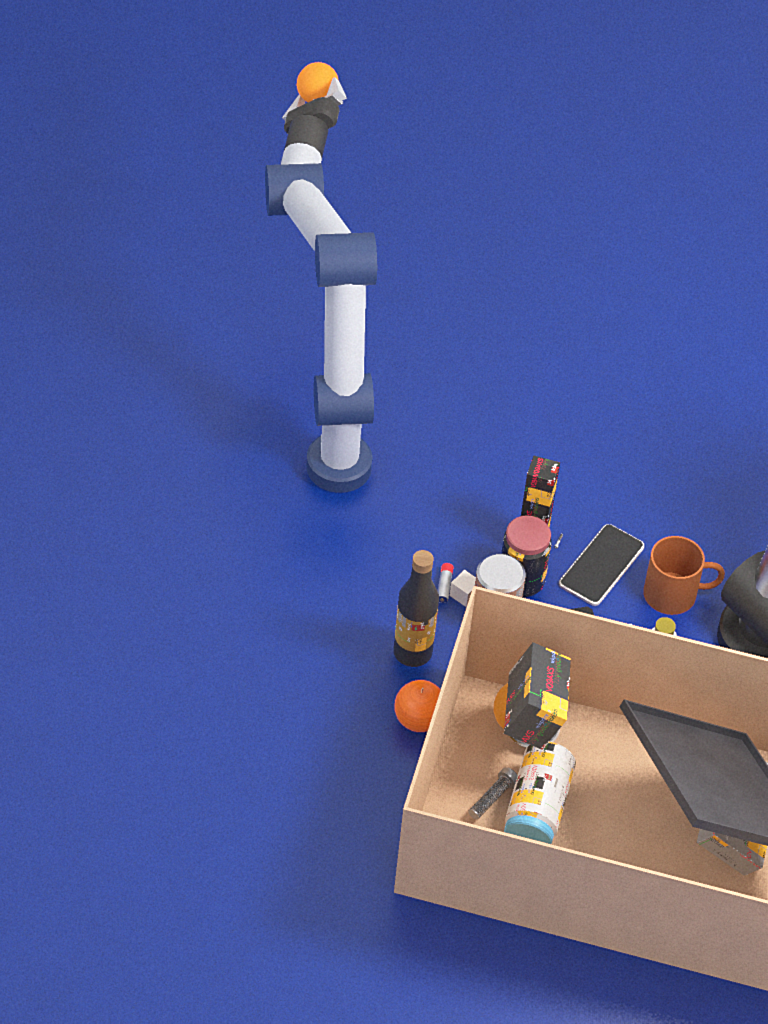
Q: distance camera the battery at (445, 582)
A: 434 centimetres
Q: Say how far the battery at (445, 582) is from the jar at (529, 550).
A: 16 centimetres
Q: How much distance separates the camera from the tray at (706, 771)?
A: 395 centimetres
